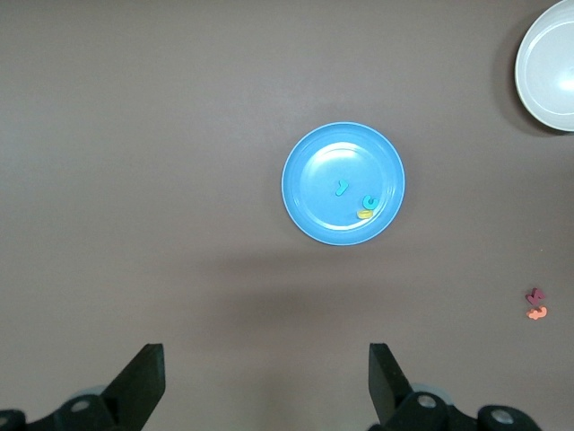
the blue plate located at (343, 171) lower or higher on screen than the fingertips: higher
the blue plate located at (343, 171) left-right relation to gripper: right
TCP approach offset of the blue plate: 42cm
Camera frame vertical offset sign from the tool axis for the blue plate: up
